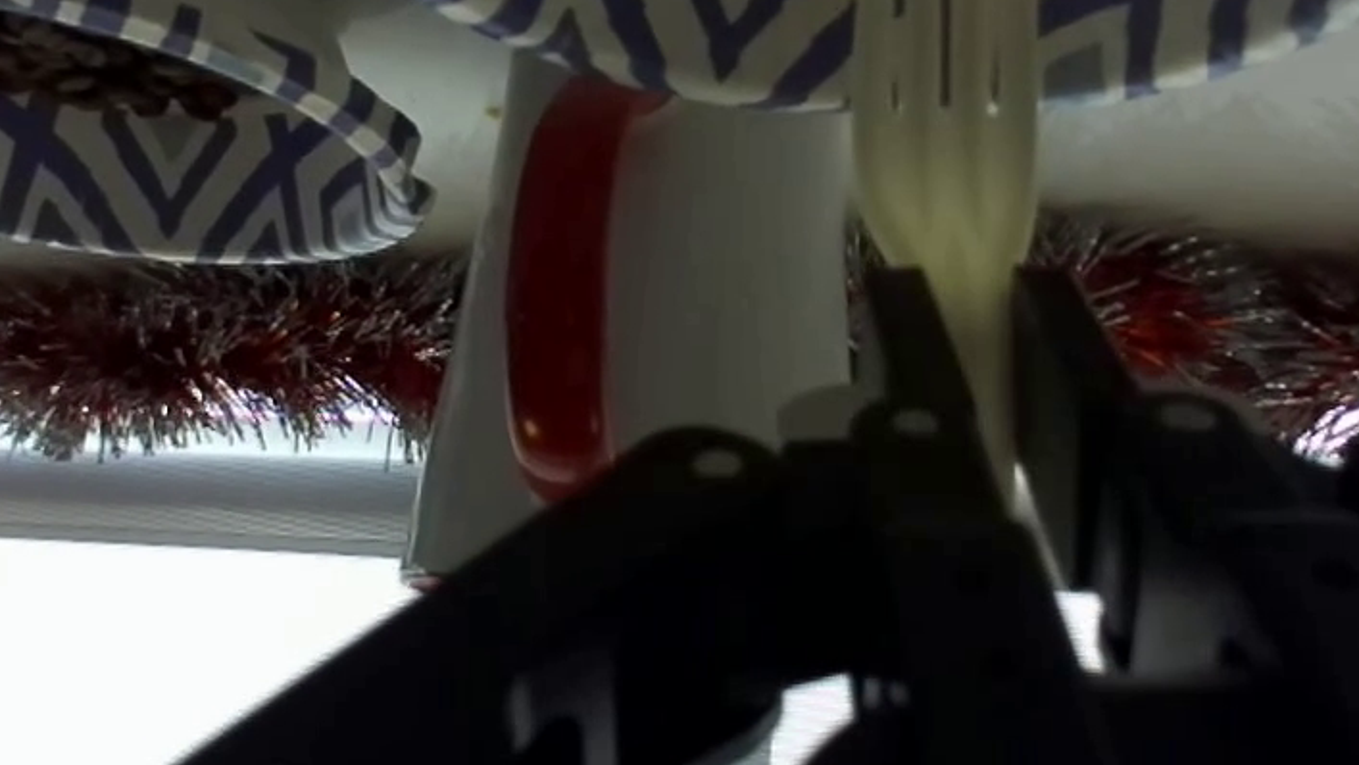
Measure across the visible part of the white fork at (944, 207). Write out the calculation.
Physical size: about 2.2 cm
Endpoints: (853, 207), (1036, 209)
Size in the image = sqrt((1036 - 853)^2 + (209 - 207)^2) = 183 px
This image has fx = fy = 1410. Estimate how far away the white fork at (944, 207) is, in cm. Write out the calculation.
Depth = focal length * physical size / size in the image = 1410 * 2.2 / 183 = 17.0 cm
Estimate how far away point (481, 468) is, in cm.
24.3
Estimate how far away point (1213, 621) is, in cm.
10.3
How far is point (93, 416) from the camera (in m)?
0.500
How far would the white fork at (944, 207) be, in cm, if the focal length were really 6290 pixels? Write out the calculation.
Depth = focal length * physical size / size in the image = 6290 * 2.2 / 183 = 75.6 cm
